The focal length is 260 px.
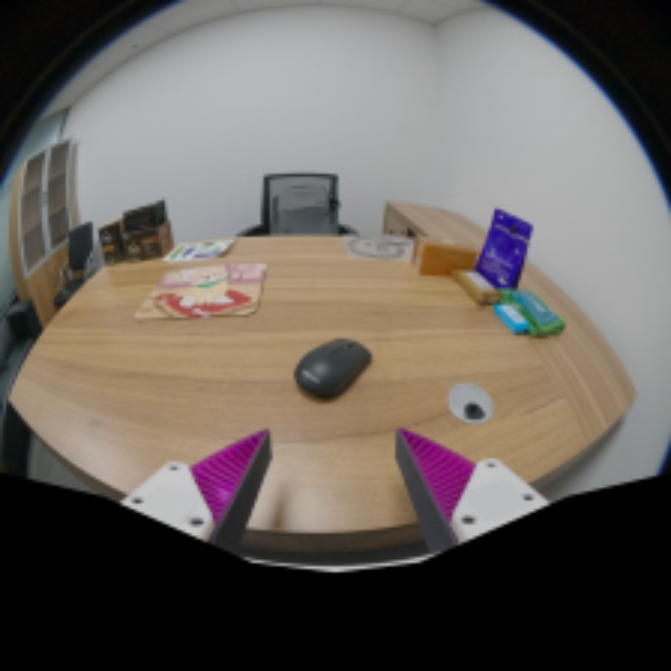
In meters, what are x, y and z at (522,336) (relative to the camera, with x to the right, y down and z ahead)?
(0.367, 0.005, 0.419)

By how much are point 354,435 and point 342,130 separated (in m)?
1.863

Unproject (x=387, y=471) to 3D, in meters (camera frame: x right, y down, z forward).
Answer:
(0.051, 0.135, 0.229)

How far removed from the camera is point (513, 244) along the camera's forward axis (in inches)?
19.15

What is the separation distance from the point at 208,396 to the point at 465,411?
315 millimetres

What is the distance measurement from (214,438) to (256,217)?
181.8 cm

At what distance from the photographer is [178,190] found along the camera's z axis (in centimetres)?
147.4

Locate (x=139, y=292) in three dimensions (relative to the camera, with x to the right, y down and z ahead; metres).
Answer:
(-0.449, -0.097, 0.466)

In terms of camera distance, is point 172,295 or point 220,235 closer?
point 172,295

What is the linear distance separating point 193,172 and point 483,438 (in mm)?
2131

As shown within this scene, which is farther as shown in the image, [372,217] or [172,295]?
[372,217]

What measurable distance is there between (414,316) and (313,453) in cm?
30.0

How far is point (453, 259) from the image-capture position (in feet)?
1.851

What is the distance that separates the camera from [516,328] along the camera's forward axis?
0.415m

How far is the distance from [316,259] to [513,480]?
0.596 metres

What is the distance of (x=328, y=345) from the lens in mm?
329

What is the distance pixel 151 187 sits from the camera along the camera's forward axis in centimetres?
139.5

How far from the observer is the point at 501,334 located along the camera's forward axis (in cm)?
42.0

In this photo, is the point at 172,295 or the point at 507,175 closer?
the point at 172,295

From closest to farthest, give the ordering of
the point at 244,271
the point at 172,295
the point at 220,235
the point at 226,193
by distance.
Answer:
the point at 172,295, the point at 244,271, the point at 226,193, the point at 220,235

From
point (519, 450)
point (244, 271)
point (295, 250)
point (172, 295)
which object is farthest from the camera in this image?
point (295, 250)

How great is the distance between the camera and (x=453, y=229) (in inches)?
39.80

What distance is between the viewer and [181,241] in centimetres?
172.6
